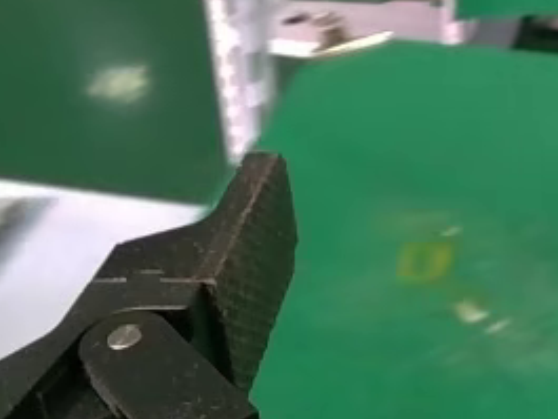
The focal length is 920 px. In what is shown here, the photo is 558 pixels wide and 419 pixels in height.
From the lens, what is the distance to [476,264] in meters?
0.508

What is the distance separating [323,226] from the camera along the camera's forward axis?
1.787ft

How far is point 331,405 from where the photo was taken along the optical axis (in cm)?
45.2

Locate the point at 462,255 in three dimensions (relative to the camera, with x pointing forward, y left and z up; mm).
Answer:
(515, -103, -27)

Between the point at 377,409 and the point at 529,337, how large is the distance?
8.6 centimetres

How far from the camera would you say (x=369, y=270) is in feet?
1.686

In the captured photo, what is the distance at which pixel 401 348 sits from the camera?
47.2cm

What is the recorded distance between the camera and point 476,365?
458 mm

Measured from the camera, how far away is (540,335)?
46.6cm

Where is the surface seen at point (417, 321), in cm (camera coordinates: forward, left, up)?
(48.4, -7.3, -5.9)

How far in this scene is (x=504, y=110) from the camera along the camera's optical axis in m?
0.614

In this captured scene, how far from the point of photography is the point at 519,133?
1.943 ft

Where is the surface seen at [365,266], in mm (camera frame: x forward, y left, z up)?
(518, -49, -32)
